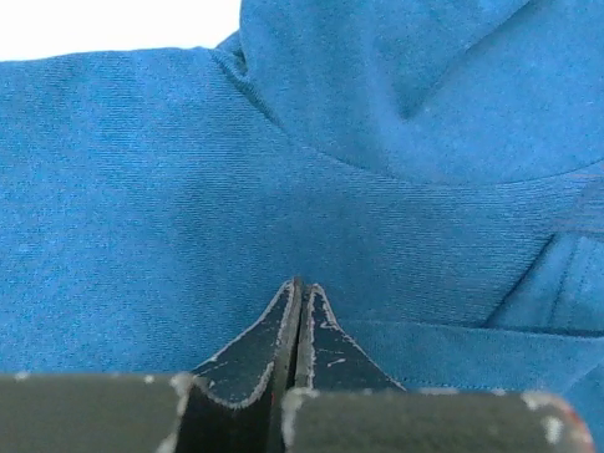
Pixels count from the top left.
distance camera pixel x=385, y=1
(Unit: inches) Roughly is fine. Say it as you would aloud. six inches
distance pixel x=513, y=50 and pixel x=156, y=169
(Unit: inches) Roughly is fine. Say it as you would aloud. five inches
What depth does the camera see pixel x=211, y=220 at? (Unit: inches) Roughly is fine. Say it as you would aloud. six inches
